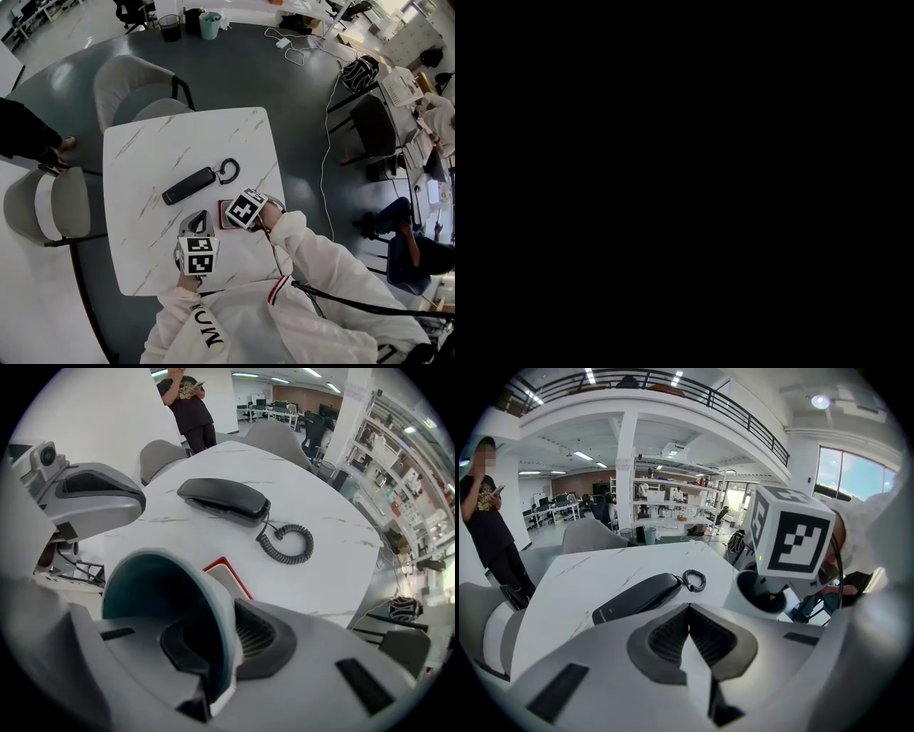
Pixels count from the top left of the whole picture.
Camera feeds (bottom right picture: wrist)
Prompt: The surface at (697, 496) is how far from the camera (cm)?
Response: roughly 212.1 cm

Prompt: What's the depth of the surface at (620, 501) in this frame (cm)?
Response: roughly 157.4 cm

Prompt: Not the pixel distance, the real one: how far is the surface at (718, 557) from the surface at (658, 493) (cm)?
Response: roughly 185.7 cm

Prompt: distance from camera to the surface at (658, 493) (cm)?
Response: roughly 181.5 cm

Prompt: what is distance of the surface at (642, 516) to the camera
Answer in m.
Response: roughly 2.302 m

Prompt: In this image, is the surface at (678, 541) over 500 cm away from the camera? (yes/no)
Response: no

